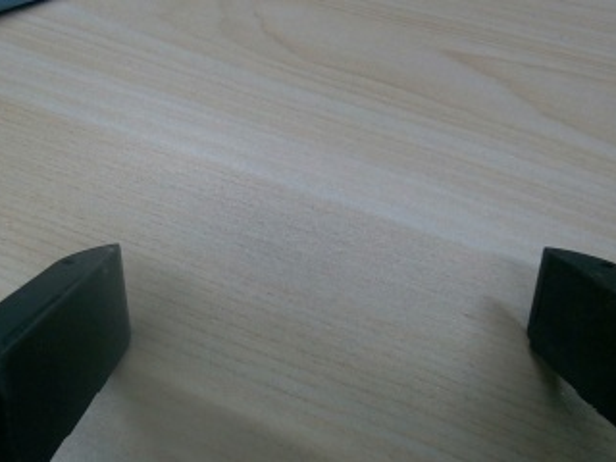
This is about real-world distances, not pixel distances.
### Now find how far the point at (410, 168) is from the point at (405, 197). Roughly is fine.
1 cm

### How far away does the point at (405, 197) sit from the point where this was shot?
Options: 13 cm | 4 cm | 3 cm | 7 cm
13 cm

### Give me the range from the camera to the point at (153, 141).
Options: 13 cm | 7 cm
13 cm

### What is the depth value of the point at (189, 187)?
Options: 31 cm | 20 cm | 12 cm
12 cm

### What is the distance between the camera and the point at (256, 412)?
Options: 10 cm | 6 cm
10 cm

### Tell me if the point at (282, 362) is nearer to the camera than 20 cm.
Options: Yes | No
Yes

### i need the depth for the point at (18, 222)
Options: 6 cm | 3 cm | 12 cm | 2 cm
12 cm

